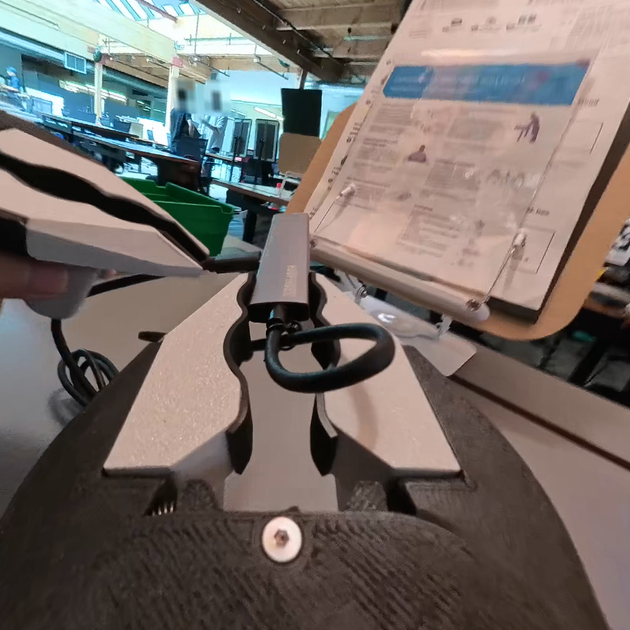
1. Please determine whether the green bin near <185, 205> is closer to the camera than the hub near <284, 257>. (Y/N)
N
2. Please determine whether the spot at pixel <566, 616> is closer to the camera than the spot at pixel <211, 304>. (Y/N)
Y
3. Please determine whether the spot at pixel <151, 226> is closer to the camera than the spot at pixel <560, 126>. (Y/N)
Y
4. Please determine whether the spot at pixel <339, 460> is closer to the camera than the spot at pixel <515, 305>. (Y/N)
Y
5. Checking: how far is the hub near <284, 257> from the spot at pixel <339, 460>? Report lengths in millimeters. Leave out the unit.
92
